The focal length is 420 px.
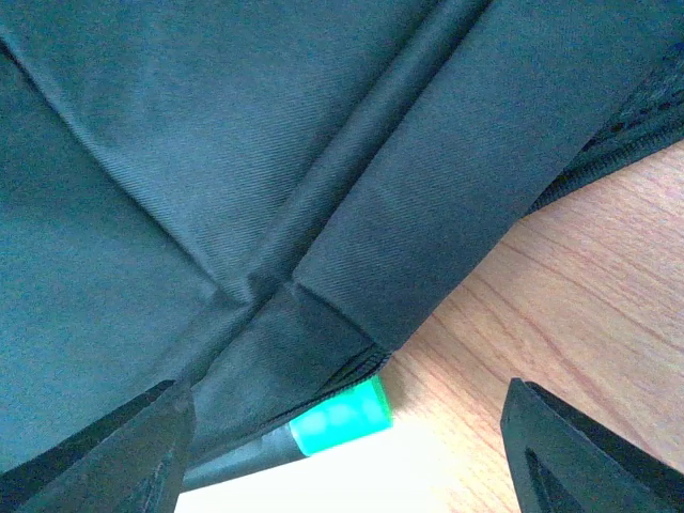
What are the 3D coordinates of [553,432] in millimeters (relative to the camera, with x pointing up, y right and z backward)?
(-30, 36, -71)

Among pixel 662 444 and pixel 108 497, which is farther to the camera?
pixel 662 444

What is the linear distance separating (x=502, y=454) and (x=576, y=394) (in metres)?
0.03

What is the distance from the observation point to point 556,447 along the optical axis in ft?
0.23

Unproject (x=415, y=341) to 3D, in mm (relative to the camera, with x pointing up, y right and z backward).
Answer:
(-31, 26, -152)

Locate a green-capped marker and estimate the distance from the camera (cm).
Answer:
[341,417], 12.9 cm

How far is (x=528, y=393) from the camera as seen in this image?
0.274 feet

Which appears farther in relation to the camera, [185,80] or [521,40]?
[185,80]

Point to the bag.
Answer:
(322, 213)

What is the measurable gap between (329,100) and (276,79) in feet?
0.07

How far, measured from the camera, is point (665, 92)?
123 mm

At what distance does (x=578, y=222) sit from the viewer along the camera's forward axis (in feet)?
0.47

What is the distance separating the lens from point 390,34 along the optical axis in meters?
0.13

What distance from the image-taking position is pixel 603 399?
0.13 metres

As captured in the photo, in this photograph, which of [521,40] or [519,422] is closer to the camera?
[519,422]

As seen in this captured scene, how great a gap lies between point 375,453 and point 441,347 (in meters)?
0.04

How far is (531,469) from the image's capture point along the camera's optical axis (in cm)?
8.1

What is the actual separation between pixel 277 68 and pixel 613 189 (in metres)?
0.12

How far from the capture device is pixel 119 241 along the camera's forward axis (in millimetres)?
158
